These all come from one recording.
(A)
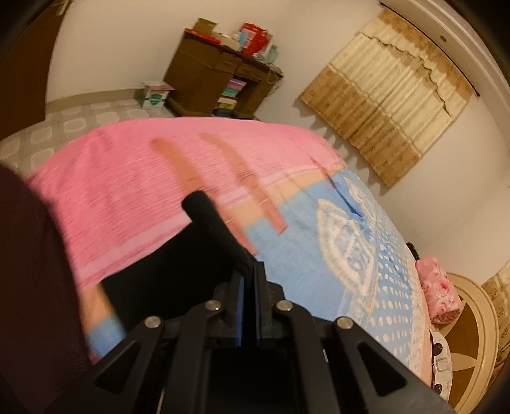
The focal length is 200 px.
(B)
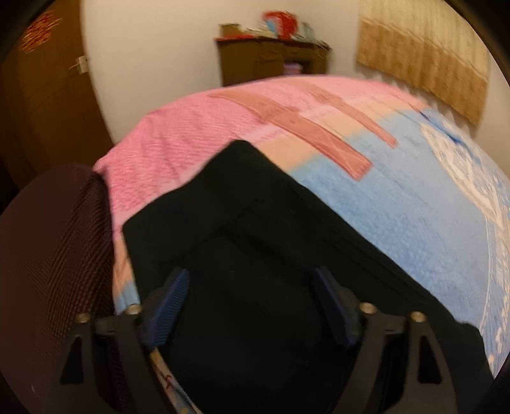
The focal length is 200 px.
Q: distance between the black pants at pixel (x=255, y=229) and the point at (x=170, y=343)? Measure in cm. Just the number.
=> 8.5
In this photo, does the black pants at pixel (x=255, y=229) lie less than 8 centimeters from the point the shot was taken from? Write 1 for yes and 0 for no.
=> 0
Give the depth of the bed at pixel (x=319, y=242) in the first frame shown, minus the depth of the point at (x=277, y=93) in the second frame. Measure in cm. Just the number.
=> 18.4
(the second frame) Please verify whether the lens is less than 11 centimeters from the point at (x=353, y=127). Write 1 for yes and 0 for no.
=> 0
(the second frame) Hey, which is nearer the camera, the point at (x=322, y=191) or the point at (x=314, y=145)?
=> point at (x=322, y=191)
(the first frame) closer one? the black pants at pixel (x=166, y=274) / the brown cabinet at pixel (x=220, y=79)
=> black pants
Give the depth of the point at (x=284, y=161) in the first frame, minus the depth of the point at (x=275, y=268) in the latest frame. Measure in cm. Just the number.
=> 41.2
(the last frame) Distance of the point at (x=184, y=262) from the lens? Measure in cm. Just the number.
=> 11.4
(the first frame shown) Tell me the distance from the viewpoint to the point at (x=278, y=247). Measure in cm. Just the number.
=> 35.0
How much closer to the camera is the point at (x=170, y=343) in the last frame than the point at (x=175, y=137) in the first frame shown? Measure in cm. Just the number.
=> 25.7
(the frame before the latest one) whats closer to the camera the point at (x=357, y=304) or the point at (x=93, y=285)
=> point at (x=93, y=285)
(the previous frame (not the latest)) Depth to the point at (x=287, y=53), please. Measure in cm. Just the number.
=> 175.1
